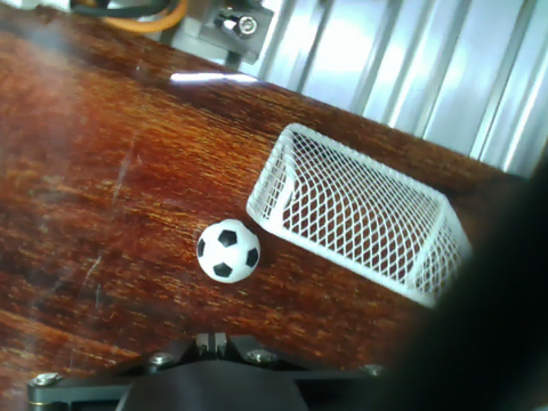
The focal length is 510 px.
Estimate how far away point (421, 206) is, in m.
0.313
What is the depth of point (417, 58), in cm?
31.1
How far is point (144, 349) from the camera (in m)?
0.308
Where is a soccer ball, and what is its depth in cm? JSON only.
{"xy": [228, 244], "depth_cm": 27.2}
